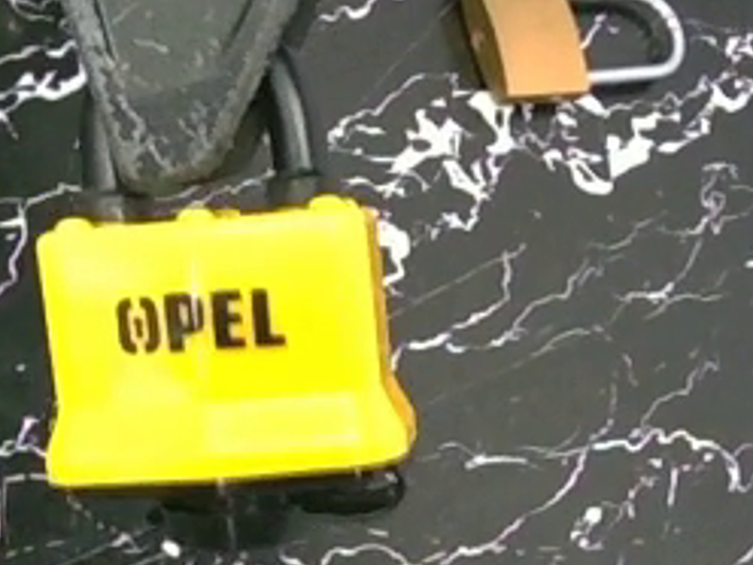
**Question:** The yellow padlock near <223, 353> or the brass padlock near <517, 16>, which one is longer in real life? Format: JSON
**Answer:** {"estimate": "brass padlock"}

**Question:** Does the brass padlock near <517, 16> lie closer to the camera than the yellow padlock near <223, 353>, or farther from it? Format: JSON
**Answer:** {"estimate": "farther"}

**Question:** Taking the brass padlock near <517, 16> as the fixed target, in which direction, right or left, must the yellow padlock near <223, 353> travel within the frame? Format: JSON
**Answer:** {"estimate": "right"}

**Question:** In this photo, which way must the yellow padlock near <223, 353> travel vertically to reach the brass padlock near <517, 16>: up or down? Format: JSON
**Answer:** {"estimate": "up"}

